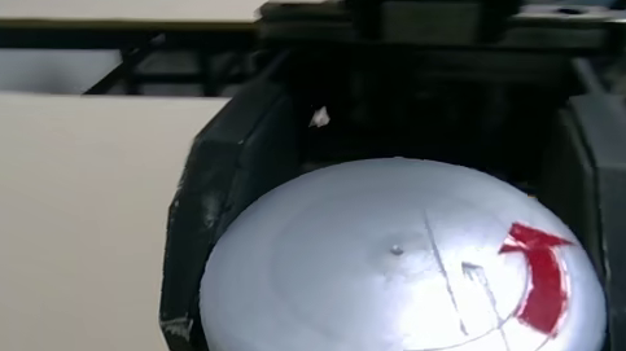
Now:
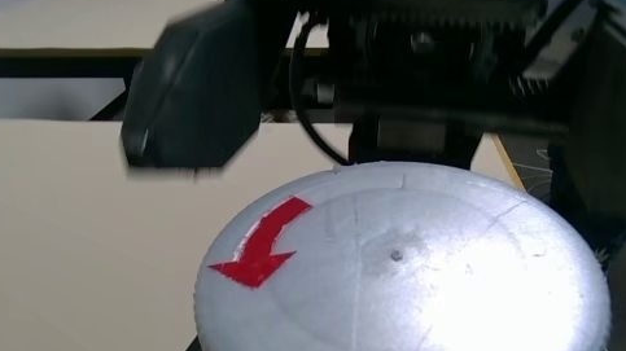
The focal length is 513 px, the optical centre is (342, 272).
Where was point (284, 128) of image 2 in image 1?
hidden
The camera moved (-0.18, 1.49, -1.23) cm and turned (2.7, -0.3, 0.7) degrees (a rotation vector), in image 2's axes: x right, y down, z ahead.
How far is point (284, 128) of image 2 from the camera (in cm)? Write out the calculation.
Same point in image 1: hidden, so can't triangulate
Depth by eye ≈ 65.6 cm
